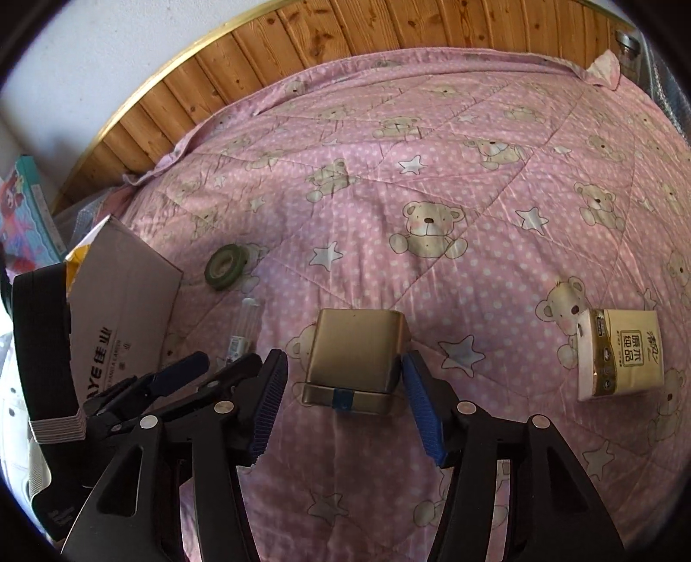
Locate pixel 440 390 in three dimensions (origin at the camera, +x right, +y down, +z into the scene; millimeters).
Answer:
(35, 37, 86)

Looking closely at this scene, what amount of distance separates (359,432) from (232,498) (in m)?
0.12

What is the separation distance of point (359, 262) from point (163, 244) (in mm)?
317

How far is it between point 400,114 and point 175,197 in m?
0.39

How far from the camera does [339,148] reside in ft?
0.93

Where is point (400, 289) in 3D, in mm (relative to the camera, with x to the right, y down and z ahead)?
(40, 2, 181)

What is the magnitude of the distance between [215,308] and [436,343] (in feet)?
0.65

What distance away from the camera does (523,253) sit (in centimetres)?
16.0

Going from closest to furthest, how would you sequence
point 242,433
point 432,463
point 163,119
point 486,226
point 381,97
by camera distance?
1. point 242,433
2. point 432,463
3. point 486,226
4. point 381,97
5. point 163,119

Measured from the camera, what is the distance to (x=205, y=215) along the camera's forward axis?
12.60 inches

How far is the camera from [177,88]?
0.36m

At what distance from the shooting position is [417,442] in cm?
13.1

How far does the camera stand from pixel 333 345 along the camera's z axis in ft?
0.43

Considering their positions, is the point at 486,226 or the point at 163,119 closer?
the point at 486,226

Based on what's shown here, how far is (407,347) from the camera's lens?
138mm

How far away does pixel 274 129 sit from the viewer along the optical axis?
1.245 ft

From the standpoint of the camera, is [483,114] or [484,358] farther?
[483,114]

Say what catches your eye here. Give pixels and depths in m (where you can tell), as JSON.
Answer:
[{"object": "gold box", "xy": [356, 348], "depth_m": 0.125}, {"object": "gold-and-white tissue pack", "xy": [620, 352]}]
